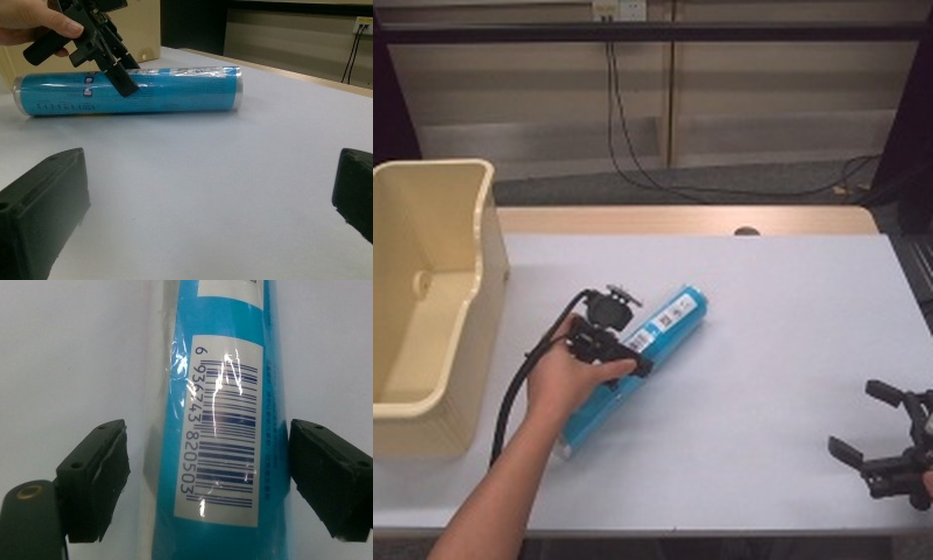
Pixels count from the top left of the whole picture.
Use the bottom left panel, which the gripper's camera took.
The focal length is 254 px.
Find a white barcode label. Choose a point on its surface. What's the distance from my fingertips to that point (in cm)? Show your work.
Where the fingertips would meet: pixel (204, 437), depth ≈ 11.4 cm
White barcode label: pixel (222, 432), depth ≈ 7.6 cm
Forward = object depth − fingertip depth = 7.6 − 11.4 = -3.8 cm
Right of the fingertips ≈ 0.2 cm
Down from the fingertips ≈ -0.4 cm
Straight-line distance = √(forward² + right² + down²) = √((-3.8)² + 0.2² + (-0.4)²) = 3.8 cm
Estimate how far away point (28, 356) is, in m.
0.141
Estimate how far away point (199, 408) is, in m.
0.078
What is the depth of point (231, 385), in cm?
7.9
